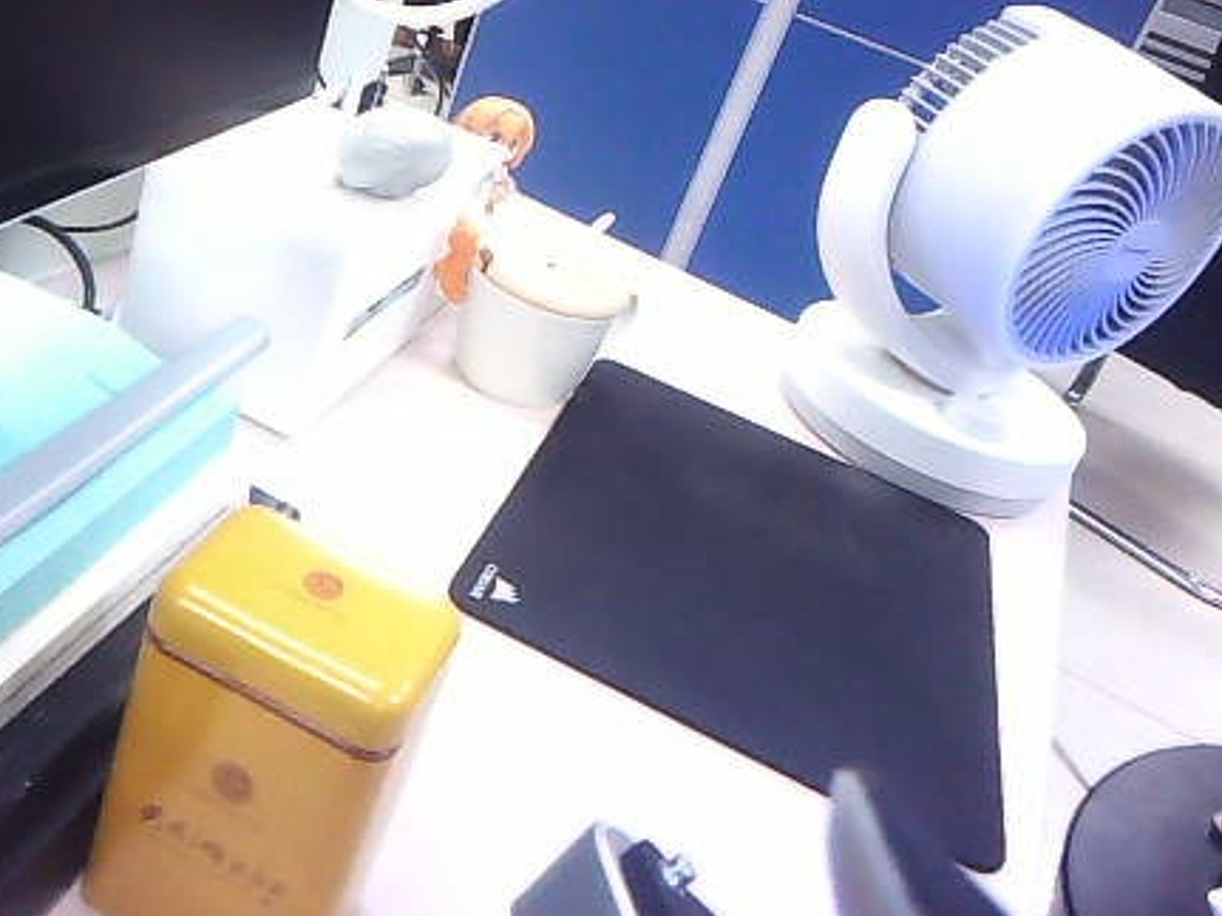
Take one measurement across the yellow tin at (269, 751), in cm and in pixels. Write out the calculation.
True size ≈ 8.2 cm
Edge pixels: (129, 693), (380, 798)
Size in pixels = √((380 - 129)² + (798 - 693)²) = 272 px
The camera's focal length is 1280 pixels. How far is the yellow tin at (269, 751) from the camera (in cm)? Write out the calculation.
Distance = focal length · true size / size in pixels = 1280 · 8.2 / 272 = 38.6 cm
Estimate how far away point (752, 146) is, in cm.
265.4
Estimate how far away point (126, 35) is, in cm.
46.2
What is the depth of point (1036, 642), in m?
0.73
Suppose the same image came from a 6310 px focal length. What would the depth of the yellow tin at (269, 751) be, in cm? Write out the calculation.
Distance = focal length · true size / size in pixels = 6310 · 8.2 / 272 = 190.2 cm
